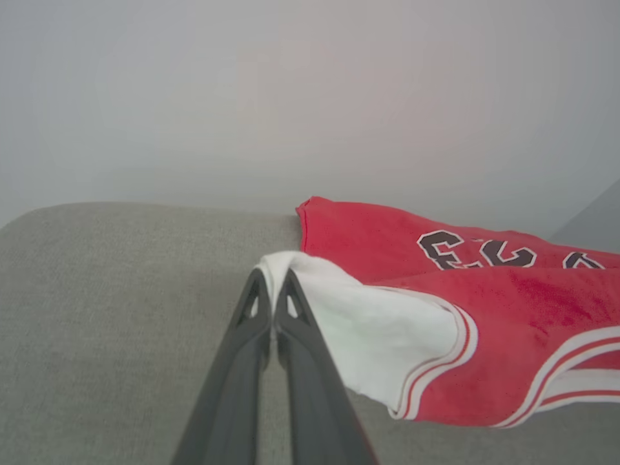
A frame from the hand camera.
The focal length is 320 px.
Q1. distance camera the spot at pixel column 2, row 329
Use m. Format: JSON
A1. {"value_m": 0.209}

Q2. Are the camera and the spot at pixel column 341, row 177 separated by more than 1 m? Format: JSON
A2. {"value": false}

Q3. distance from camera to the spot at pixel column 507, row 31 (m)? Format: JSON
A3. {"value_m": 0.391}

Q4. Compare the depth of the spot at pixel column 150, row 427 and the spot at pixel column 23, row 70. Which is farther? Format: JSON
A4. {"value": "spot at pixel column 23, row 70"}

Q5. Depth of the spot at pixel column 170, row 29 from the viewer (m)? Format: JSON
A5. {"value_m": 0.365}

